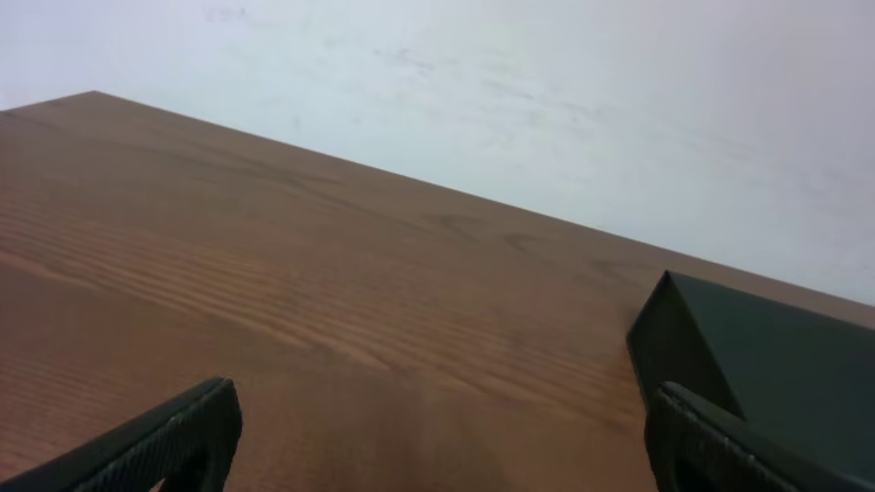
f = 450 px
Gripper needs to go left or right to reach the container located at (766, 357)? Right
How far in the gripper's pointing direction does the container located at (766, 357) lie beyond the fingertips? 0.170 m
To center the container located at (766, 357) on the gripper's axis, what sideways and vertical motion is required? Right by 0.226 m, down by 0.131 m
